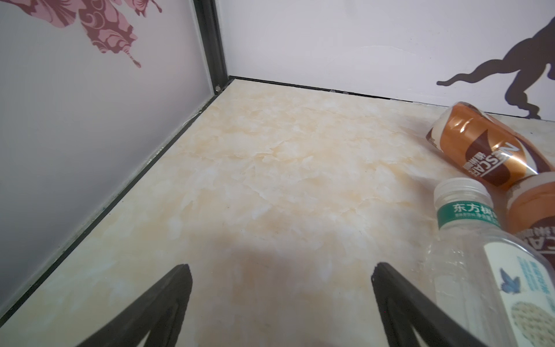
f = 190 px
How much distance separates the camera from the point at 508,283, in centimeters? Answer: Roughly 11.8 centimeters
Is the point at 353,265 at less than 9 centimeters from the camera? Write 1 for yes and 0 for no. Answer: 0
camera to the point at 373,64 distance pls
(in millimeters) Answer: Roughly 385 millimeters
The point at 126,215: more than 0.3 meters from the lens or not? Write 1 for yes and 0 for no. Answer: 0
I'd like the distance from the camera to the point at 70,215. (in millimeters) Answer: Roughly 220 millimeters
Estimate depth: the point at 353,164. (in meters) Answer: Roughly 0.262 meters
